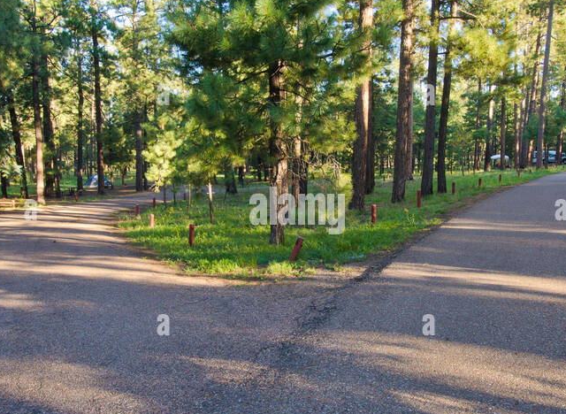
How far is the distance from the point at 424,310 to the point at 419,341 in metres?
1.24

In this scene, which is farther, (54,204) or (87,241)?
(54,204)

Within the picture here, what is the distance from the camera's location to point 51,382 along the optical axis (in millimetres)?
5431

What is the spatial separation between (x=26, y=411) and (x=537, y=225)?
1362 centimetres

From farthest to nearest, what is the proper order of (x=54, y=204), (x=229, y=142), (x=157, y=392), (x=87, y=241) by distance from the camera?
(x=54, y=204) → (x=87, y=241) → (x=229, y=142) → (x=157, y=392)

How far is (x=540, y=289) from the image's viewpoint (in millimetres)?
7997

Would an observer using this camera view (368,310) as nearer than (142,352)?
No

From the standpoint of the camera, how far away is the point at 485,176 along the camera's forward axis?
117 feet

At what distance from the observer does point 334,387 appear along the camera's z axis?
194 inches

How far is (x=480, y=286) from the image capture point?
8407mm

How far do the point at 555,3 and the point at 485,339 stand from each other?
136 ft

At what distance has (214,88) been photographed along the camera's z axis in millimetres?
9971

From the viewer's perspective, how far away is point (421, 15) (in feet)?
63.7

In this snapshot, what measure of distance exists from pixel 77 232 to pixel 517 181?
24.9 meters

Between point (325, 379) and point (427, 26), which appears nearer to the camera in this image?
point (325, 379)

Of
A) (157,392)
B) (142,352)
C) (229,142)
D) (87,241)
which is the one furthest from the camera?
(87,241)

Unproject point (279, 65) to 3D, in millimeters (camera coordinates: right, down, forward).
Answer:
(-64, -2953, 10823)

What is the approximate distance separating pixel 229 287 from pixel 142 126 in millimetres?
28571

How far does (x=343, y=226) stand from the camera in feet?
46.5

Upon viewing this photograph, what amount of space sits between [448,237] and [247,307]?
7.12m

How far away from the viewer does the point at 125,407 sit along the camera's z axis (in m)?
4.76

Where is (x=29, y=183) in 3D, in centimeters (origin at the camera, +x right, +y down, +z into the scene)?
(-2908, -242, 5836)

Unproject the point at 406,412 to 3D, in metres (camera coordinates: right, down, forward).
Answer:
(1.13, 1.89, 4.33)
